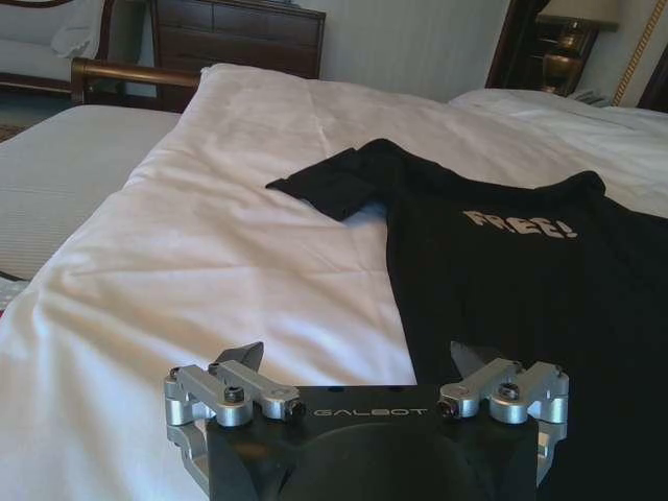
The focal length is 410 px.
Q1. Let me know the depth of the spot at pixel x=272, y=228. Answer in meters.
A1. About 0.464m.

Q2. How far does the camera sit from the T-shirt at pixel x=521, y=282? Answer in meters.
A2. The T-shirt at pixel x=521, y=282 sits about 0.444m away.

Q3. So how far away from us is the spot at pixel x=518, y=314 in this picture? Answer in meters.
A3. Around 0.393m.

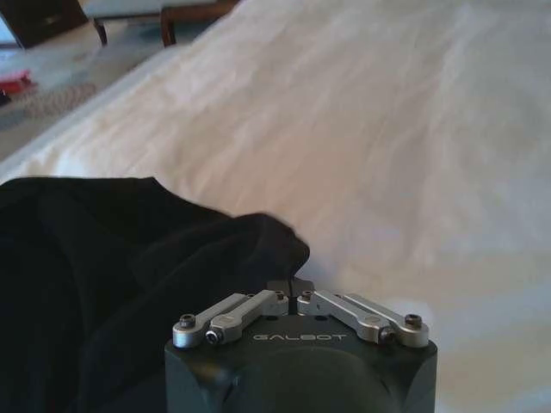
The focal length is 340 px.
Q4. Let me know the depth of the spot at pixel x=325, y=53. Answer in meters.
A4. About 0.700m.

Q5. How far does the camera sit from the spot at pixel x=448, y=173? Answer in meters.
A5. The spot at pixel x=448, y=173 sits about 0.398m away.

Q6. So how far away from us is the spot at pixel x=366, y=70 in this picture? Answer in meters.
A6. Around 0.616m.

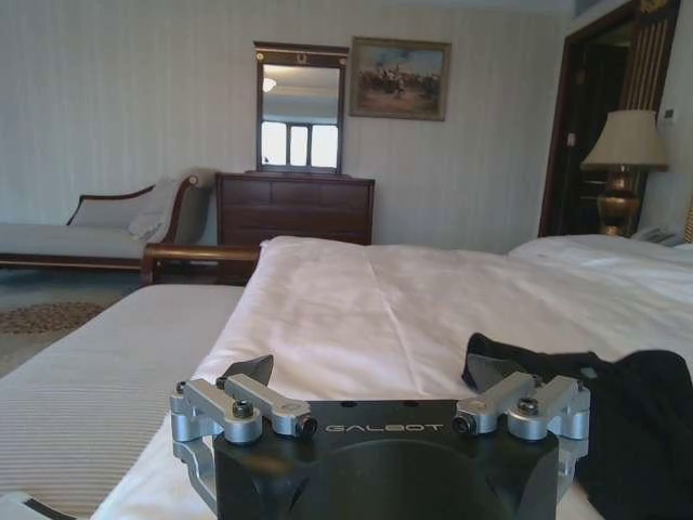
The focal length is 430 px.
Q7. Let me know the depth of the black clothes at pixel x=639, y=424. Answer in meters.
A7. About 0.401m.

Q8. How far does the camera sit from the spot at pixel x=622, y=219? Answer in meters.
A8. The spot at pixel x=622, y=219 sits about 2.443m away.

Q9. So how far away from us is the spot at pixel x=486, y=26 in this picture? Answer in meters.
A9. Around 3.432m.

